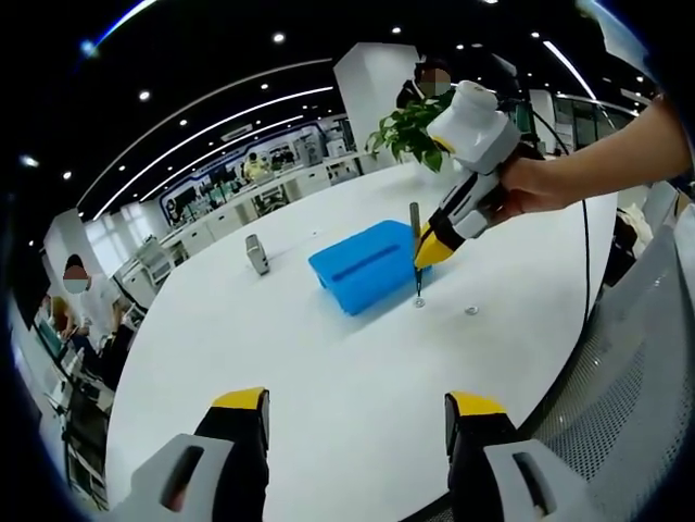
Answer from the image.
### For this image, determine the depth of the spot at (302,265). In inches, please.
18.2 in.

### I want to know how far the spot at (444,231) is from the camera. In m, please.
0.214 m.

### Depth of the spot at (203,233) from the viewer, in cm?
213.8 cm.

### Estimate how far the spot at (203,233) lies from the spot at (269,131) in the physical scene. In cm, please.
364.2 cm.

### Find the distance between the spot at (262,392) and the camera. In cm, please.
9.5 cm.

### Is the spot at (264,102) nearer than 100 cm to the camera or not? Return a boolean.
False

